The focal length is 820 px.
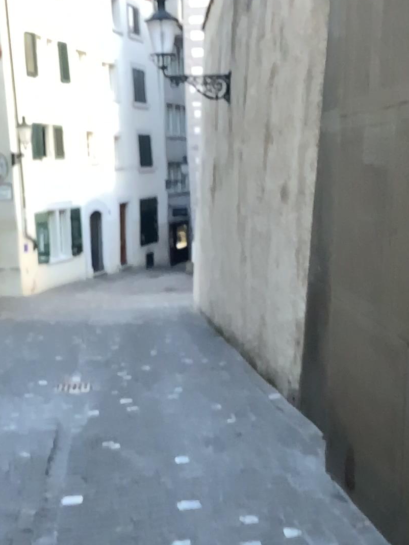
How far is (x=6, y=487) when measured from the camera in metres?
4.26

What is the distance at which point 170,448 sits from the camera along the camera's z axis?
15.8 ft

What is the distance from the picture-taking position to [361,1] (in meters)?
3.71

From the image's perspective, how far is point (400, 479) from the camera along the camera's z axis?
10.6 feet

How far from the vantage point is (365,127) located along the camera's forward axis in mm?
3646

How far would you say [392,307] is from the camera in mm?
3316

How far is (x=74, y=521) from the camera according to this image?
147 inches

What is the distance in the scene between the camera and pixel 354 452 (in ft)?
12.8

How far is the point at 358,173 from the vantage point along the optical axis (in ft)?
12.4
